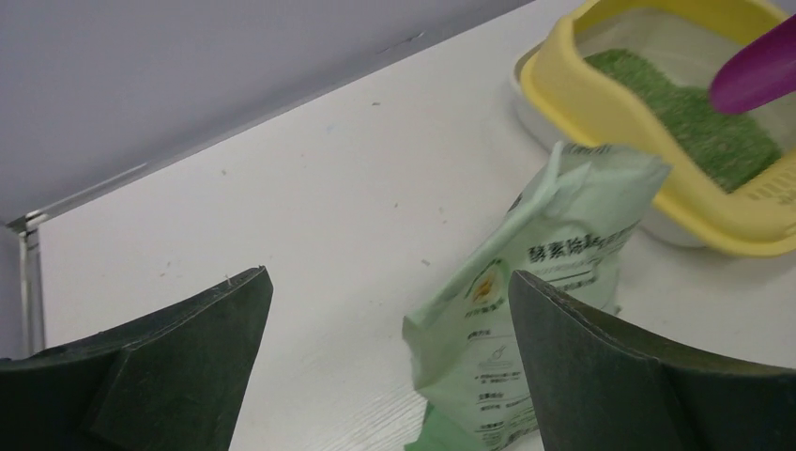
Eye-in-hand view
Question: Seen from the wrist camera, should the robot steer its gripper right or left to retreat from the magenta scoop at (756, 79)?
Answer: Left

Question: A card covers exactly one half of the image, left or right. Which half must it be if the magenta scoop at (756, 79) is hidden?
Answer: Right

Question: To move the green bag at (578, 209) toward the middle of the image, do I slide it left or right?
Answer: Left

